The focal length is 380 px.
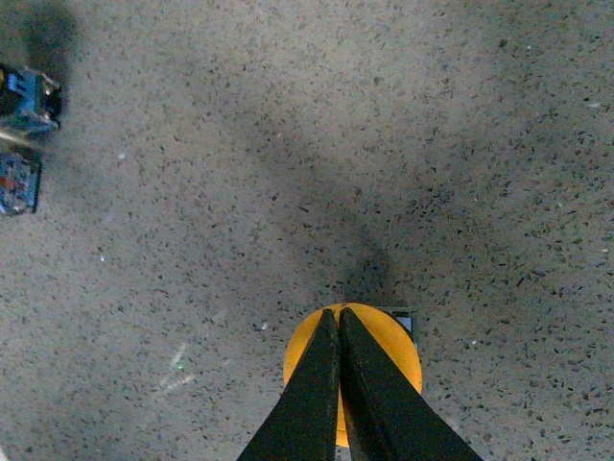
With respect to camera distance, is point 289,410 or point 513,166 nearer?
point 289,410

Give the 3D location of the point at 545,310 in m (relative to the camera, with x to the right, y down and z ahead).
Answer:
(0.096, 0.031, 0.153)

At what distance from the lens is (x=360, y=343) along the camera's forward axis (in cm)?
8.3

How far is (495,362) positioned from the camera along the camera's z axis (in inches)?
6.18

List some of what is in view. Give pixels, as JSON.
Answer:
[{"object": "yellow cap", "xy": [389, 351]}]

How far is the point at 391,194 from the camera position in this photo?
0.581 feet

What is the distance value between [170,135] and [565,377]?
0.743 ft

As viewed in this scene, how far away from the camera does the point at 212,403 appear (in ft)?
0.648

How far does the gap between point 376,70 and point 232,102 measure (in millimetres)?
80

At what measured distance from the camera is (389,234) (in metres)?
0.176

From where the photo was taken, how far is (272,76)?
0.204m

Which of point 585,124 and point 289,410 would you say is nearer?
point 289,410

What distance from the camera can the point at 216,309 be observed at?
0.663 ft

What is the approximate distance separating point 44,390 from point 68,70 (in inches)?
8.14

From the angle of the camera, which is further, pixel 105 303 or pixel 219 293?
pixel 105 303

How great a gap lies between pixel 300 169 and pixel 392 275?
0.069m

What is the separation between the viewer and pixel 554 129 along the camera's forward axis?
15.8 centimetres

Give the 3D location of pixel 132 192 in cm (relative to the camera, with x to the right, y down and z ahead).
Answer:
(-10.4, -2.5, 22.7)
